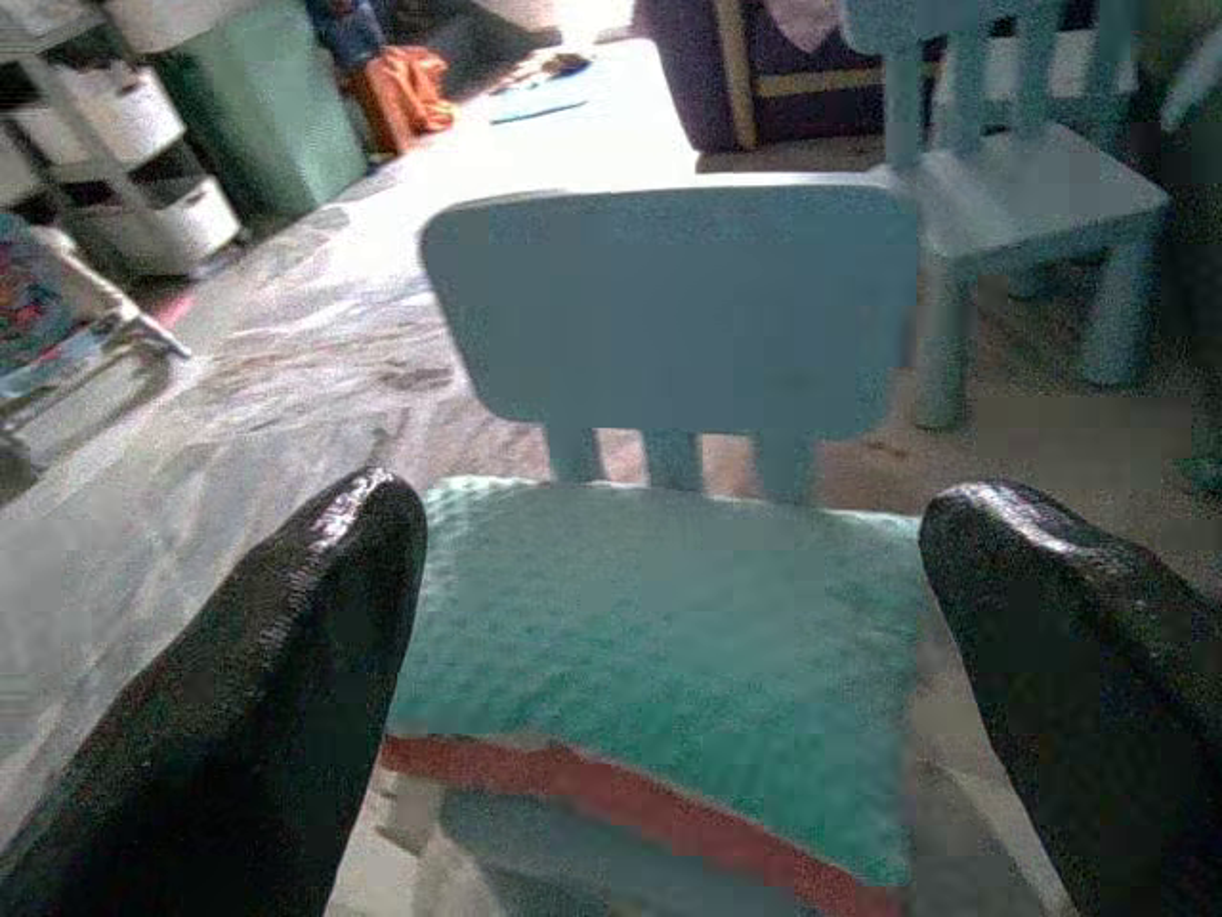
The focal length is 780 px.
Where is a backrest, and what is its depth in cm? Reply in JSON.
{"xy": [739, 304], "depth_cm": 54.4}
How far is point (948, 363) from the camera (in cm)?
112.4
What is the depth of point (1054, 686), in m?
0.077
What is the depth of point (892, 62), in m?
1.105
